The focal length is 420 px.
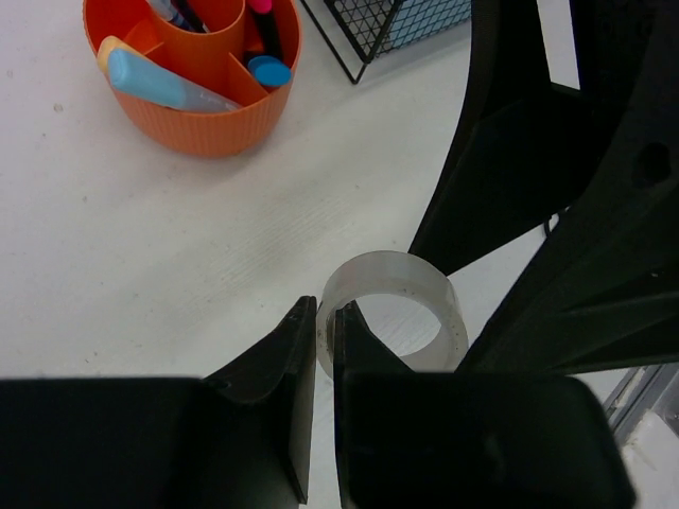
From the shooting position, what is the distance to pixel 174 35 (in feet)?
0.873

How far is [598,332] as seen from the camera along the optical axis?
10.9 cm

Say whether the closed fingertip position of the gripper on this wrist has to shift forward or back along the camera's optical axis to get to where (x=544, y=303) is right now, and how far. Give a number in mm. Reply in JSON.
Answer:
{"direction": "back", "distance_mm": 48}

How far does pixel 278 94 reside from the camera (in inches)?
12.13

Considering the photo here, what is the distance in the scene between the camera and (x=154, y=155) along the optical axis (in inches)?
14.10

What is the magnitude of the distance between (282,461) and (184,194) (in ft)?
1.071

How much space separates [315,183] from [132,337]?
20.5 cm

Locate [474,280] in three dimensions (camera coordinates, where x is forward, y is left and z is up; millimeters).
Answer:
(415, -133, -21)

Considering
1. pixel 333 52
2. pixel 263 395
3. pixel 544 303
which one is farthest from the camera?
pixel 333 52

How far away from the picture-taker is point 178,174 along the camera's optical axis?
36.1 centimetres

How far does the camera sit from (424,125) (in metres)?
0.436

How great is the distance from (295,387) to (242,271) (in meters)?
0.286

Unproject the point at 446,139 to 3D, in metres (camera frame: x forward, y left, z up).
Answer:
(0.440, -0.110, 0.128)

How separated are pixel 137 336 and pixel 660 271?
33.6 cm

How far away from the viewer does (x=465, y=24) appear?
47.8 centimetres

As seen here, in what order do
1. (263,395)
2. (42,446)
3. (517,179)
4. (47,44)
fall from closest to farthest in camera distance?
(42,446), (263,395), (517,179), (47,44)

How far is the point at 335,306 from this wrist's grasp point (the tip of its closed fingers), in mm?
22

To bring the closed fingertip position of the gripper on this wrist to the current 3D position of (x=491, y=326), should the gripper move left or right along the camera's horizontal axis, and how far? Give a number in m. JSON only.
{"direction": "right", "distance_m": 0.047}

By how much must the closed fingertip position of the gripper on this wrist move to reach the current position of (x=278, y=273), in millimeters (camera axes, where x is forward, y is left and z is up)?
(217, 50, 5)

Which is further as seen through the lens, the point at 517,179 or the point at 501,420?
the point at 517,179

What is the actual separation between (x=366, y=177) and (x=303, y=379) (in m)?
0.326

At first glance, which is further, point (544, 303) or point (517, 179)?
point (517, 179)

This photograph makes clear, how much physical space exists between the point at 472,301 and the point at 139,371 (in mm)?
305

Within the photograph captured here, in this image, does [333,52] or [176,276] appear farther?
[333,52]

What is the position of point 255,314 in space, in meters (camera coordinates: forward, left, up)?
(0.354, 0.074, -0.047)

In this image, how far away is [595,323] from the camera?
10.8cm

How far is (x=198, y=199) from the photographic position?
0.361 meters
